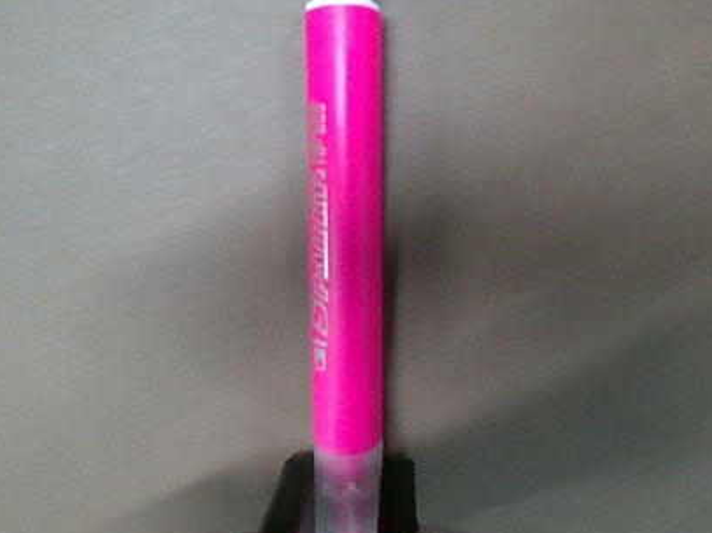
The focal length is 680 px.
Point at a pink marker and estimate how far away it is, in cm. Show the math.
Position in the image: (342, 16)
Edges: (311, 293), (382, 293)
Size in the image = 382 - 311 = 71 px
Actual size ~ 1.4 cm
Depth = focal length * actual size / size in the image = 680 * 1.4 / 71 = 13.4 cm
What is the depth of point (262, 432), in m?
0.155
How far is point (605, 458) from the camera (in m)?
0.158
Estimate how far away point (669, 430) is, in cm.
15.7
